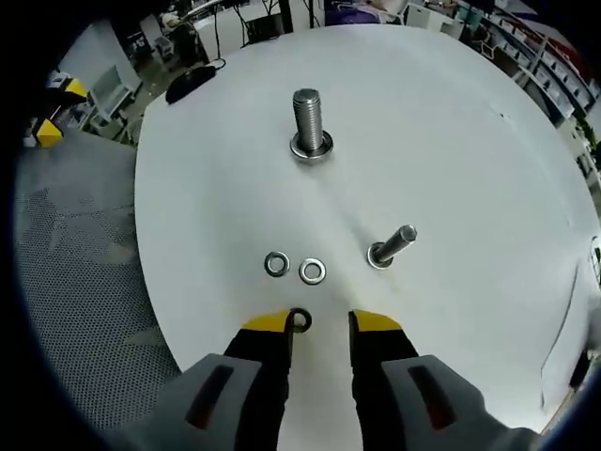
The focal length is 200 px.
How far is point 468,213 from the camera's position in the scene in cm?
14.5

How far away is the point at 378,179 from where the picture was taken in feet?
0.53

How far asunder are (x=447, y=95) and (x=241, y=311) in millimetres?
384

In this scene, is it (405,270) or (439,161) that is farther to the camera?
(439,161)

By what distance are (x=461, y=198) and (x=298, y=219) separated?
154mm

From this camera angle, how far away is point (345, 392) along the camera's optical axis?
10.7 centimetres

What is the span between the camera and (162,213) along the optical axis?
0.17 meters

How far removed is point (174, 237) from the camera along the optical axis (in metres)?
0.16

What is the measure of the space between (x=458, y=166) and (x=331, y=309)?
0.615 ft

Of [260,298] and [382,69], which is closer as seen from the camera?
[260,298]

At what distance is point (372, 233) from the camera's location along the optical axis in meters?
0.15

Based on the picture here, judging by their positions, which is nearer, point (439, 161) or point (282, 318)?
point (282, 318)

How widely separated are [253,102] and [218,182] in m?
0.12

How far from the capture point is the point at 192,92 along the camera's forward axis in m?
0.25

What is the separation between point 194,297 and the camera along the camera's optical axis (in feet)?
0.45

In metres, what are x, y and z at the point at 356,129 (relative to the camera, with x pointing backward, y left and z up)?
(-0.182, -0.043, 0.098)

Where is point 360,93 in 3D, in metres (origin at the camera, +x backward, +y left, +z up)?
(-0.205, -0.058, 0.166)

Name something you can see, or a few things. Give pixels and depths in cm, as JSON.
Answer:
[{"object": "table", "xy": [451, 121], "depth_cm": 18.6}, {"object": "thin stud", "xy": [392, 245], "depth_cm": 10.2}, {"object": "washer", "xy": [299, 320], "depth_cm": 12.9}]
